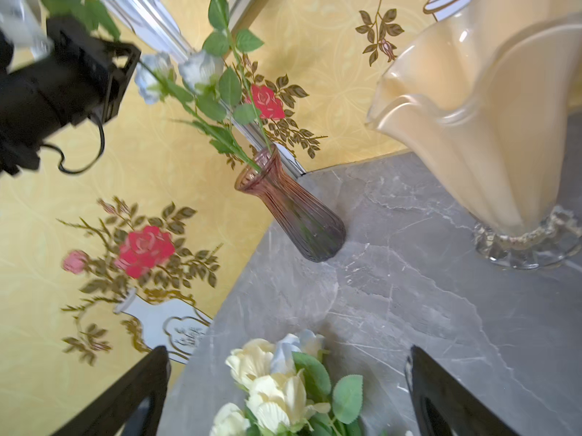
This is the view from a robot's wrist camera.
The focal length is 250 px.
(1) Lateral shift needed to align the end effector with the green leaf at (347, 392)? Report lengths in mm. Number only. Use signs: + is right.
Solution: 70
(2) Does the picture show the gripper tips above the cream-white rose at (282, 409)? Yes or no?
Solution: Yes.
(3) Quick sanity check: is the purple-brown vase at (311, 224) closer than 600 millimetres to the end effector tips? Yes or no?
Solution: Yes.
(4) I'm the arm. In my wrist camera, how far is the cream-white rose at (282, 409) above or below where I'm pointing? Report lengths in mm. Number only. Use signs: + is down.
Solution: 192
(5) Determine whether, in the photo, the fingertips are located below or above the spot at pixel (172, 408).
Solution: Above.
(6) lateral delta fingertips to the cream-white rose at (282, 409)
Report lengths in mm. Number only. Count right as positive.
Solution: -3
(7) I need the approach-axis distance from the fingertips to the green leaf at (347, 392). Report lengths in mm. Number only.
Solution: 102
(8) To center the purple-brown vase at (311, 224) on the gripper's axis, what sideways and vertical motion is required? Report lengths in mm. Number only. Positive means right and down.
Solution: (47, 117)
